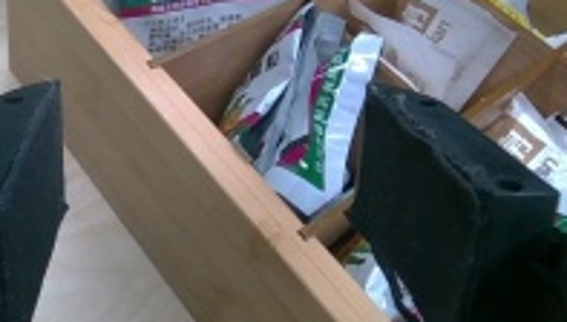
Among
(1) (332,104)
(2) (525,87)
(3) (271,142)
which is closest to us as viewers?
(3) (271,142)

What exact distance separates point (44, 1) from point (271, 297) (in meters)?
0.13

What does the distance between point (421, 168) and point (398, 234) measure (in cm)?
1.2

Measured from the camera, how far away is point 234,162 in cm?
17.9

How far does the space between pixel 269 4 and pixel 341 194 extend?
7.3 cm

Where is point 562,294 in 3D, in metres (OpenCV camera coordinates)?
(0.029, 0.014, 0.077)

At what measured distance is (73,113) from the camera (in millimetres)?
230

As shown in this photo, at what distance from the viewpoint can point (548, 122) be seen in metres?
0.26

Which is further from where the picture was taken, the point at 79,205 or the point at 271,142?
the point at 79,205

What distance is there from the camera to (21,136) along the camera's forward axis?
0.08m

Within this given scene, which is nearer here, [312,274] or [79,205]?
[312,274]

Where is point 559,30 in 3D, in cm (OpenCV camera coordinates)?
(12.7, -6.3, 31.8)

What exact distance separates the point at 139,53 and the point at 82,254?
3.29 inches

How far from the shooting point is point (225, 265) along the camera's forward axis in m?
0.19

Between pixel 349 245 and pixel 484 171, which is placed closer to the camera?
pixel 484 171

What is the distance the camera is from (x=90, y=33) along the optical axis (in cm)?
19.2

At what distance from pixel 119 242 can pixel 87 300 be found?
0.03 m

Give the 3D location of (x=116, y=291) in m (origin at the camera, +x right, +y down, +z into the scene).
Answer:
(-0.061, 0.048, 0.225)

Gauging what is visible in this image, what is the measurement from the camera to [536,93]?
0.26m

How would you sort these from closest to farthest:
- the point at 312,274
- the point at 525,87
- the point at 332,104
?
the point at 312,274, the point at 332,104, the point at 525,87

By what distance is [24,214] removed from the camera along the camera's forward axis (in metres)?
0.08

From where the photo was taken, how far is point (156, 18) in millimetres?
206

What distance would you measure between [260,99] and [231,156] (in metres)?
0.03
